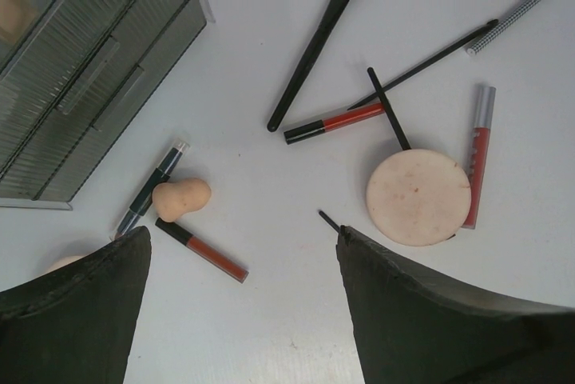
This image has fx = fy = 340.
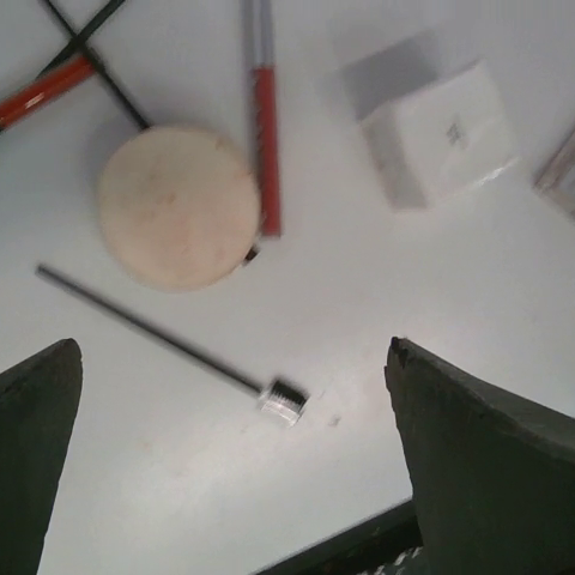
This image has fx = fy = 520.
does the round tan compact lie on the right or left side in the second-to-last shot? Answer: right
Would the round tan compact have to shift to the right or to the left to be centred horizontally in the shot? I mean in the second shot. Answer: right
